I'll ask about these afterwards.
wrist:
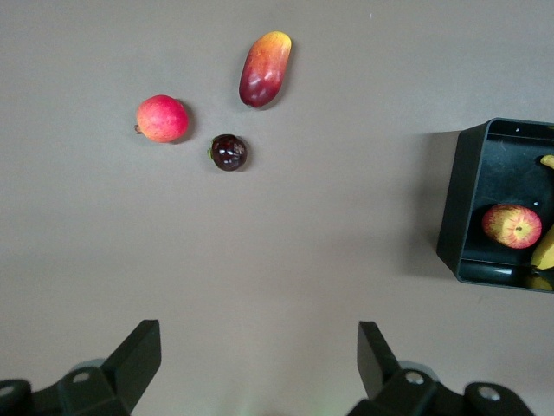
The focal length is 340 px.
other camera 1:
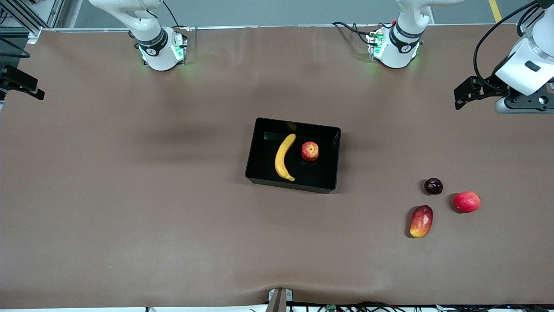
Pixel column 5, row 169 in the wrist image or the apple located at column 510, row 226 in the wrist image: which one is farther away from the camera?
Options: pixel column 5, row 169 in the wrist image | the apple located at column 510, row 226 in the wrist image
pixel column 5, row 169 in the wrist image
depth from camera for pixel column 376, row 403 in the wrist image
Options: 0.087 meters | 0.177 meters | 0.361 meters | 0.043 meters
0.087 meters
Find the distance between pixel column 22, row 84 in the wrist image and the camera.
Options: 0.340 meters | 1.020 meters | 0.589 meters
0.589 meters
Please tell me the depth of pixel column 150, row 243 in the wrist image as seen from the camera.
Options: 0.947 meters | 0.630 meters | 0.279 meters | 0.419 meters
0.630 meters
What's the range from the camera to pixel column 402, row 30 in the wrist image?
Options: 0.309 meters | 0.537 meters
0.537 meters
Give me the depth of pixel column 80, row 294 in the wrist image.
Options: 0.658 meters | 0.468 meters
0.658 meters
